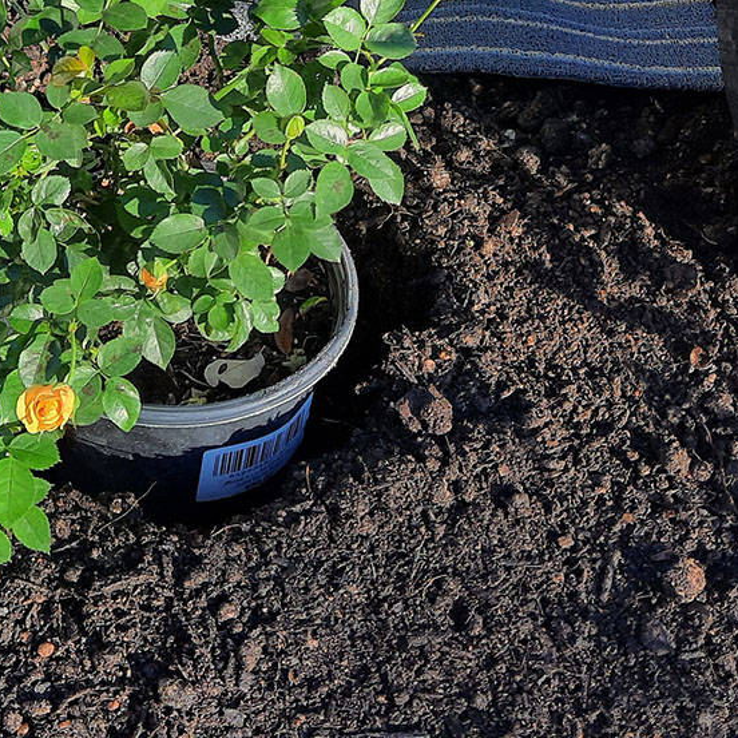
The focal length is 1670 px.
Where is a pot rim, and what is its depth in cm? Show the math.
Position in the image: (286, 385)
Edge pixels: (70, 433), (356, 308)
Size in the image = √((356 - 70)² + (433 - 308)²) = 312 px
Real size ≈ 19.7 cm
Depth = focal length · real size / size in the image = 1670 · 19.7 / 312 = 105.4 cm
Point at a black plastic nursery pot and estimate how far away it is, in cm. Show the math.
Position in the image: (214, 431)
Edge pixels: (88, 489), (353, 332)
Size in the image = √((353 - 88)² + (489 - 332)²) = 308 px
Real size ≈ 20.1 cm
Depth = focal length · real size / size in the image = 1670 · 20.1 / 308 = 109.0 cm
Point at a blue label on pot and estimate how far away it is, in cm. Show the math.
Position in the image: (250, 459)
Edge pixels: (197, 496), (309, 413)
Size in the image = √((309 - 197)² + (496 - 413)²) = 139 px
Real size ≈ 9.3 cm
Depth = focal length · real size / size in the image = 1670 · 9.3 / 139 = 111.7 cm
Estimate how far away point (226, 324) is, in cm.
96.7
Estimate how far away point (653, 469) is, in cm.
113.8
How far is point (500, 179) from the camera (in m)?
1.315
